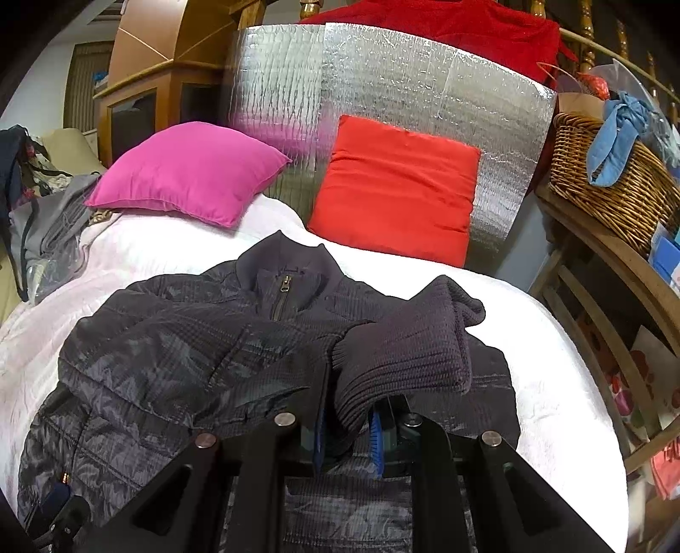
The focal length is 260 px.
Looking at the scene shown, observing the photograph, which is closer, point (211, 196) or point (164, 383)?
point (164, 383)

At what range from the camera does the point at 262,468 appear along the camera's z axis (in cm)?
5.4

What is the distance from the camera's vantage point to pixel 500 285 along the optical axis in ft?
1.740

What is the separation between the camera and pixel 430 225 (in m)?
0.573

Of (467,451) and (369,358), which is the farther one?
(369,358)

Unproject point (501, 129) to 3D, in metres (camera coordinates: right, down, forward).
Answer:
(0.437, -0.470, 0.515)

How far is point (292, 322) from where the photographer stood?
0.305 meters

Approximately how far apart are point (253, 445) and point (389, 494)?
0.570ft

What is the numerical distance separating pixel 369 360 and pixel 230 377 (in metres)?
0.159

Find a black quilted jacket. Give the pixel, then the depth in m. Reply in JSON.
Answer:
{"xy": [178, 365], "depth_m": 0.191}

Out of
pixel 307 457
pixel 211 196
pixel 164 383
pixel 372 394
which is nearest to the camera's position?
pixel 307 457

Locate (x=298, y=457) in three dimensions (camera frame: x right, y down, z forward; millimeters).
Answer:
(-13, 47, 64)

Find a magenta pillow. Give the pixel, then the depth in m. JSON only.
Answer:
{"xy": [186, 169], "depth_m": 0.358}

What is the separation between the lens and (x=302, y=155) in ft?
2.307

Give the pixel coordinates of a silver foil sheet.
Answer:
[382,72]

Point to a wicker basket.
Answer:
(575,157)

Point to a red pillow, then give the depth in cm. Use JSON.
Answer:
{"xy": [395, 187], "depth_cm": 57.8}

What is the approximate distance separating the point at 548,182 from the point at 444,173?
0.349 m

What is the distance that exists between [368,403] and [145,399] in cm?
20.1

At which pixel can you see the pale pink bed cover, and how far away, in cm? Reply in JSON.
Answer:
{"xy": [548, 408], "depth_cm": 26.9}

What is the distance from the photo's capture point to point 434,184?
567 mm

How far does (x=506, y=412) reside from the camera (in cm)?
21.4

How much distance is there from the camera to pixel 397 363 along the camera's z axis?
8.4 centimetres
